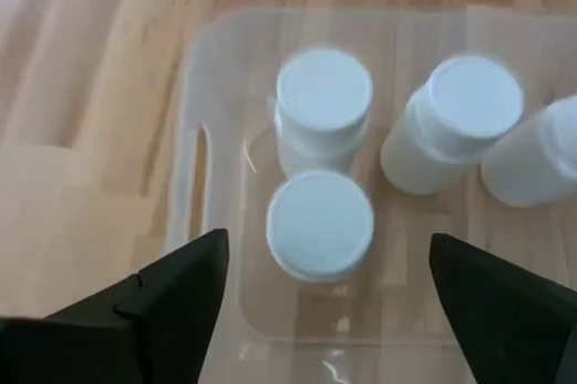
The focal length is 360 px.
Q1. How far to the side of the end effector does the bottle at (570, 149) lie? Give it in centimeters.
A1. Looks like 10 cm right.

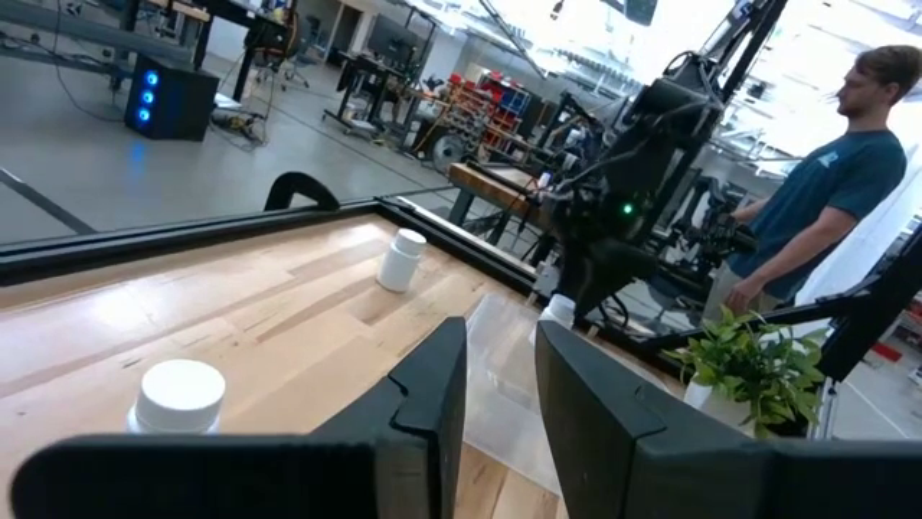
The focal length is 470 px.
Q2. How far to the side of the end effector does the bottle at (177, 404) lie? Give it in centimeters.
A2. Looks like 14 cm left.

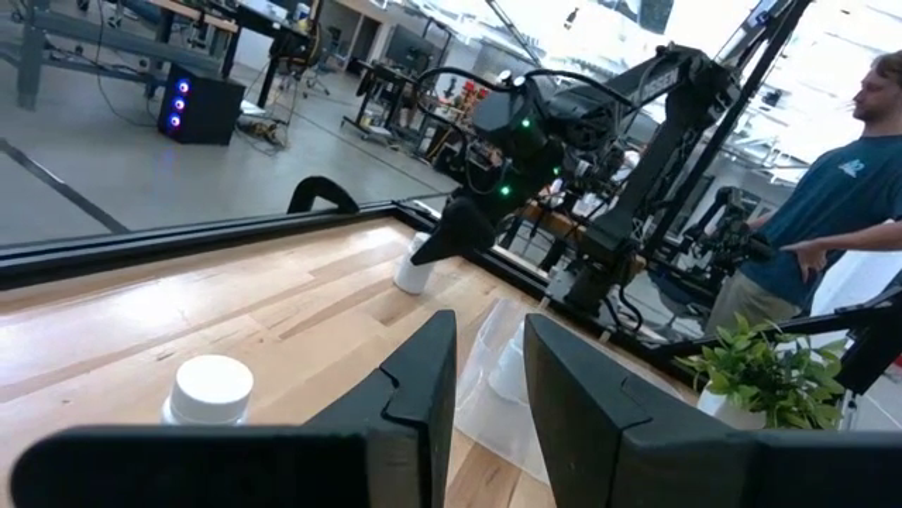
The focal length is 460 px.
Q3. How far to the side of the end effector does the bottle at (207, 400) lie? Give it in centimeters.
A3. Looks like 13 cm left.

